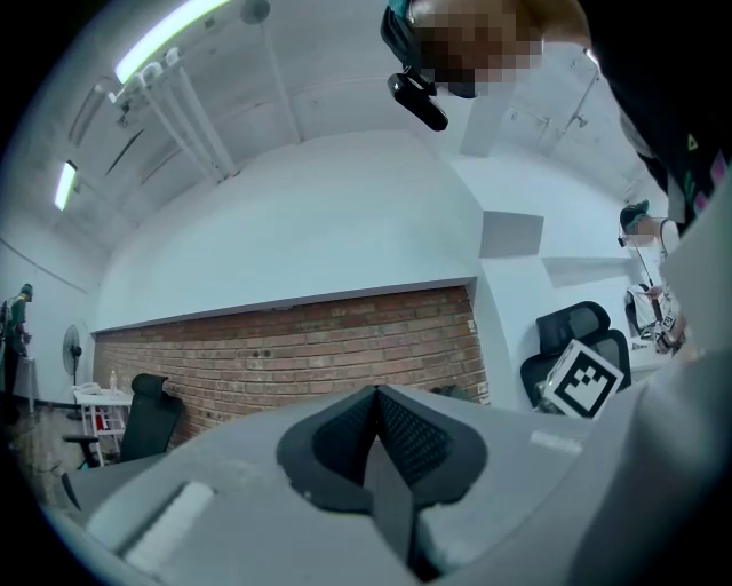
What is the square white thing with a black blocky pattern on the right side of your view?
It is a printed fiducial marker, like an AR tag.
Work out which of point (x=509, y=342) and the brick wall near (x=287, y=345) is closer to the camera.
point (x=509, y=342)
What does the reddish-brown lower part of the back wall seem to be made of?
It seems to be made of bricks.
Which is at less depth: point (x=344, y=192) or point (x=339, y=386)?
point (x=339, y=386)
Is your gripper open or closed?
It looks closed, or nearly so.
